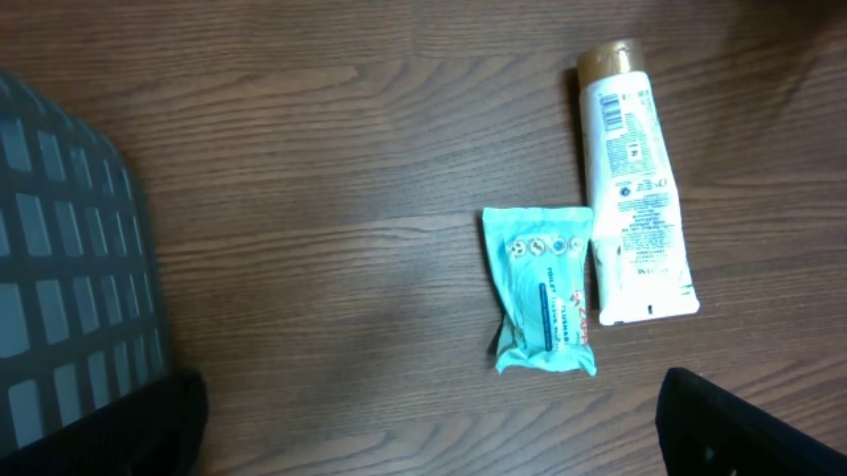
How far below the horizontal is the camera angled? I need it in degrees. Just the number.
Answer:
84
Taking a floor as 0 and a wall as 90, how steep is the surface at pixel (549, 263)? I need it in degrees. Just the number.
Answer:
11
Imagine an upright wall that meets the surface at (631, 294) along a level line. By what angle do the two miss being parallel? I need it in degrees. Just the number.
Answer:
68
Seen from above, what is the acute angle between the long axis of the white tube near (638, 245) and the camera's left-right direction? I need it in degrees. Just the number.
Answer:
83
